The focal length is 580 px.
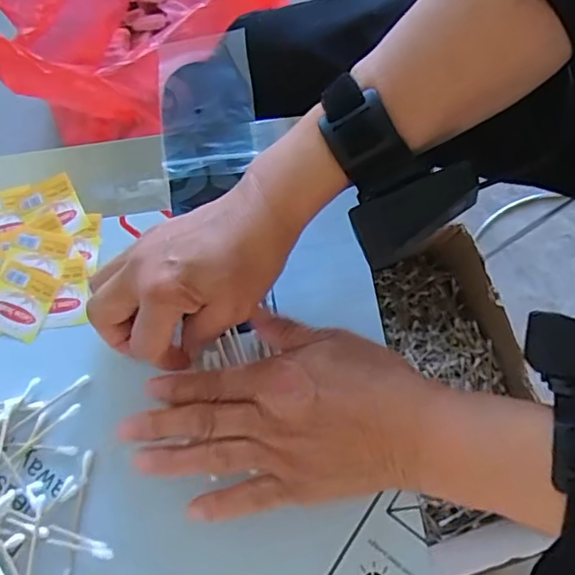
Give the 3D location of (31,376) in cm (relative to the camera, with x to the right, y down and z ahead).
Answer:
(-15.8, 5.2, 36.6)

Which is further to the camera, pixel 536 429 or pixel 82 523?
pixel 82 523

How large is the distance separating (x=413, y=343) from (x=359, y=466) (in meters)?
0.45

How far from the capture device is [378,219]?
0.31 metres

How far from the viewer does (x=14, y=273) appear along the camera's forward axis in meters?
0.38

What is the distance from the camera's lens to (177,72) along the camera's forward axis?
402mm

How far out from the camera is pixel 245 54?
395 millimetres

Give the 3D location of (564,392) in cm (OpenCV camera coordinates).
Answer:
(13.4, 4.8, 29.5)

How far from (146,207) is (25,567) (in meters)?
0.22

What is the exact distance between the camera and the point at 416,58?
0.923 feet

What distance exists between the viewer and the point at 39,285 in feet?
1.23

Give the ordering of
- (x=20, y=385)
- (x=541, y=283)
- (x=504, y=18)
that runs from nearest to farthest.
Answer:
(x=504, y=18) < (x=20, y=385) < (x=541, y=283)

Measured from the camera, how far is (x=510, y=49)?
272mm

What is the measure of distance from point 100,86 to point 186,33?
127 millimetres

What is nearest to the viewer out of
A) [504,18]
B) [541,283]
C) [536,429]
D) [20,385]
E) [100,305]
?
[504,18]

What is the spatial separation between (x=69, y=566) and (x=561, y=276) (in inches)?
29.09

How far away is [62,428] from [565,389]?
0.922 ft

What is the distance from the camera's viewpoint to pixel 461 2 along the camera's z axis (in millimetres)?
267

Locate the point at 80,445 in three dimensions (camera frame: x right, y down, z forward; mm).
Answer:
(-124, 91, 360)

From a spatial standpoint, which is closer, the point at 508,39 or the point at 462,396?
the point at 508,39

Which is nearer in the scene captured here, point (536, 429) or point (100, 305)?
point (536, 429)

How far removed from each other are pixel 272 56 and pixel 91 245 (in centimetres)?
18.1

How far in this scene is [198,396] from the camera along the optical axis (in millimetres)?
340
